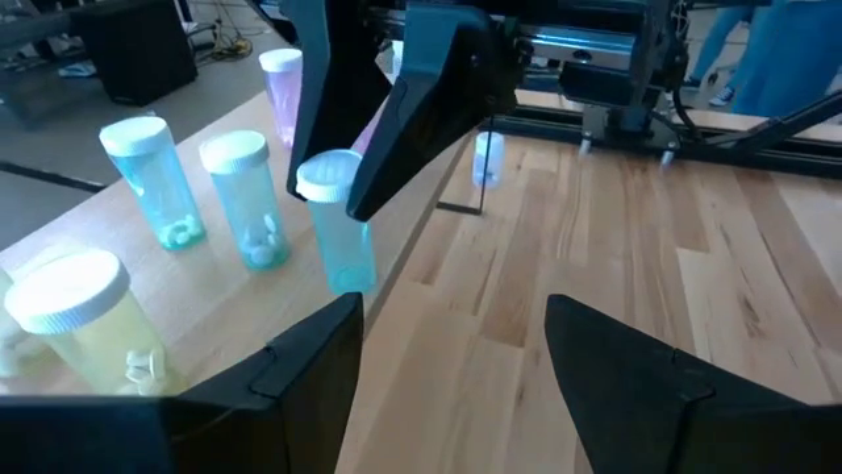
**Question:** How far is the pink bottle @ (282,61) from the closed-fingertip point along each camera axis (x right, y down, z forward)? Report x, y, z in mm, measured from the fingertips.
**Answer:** (-99, -132, 157)

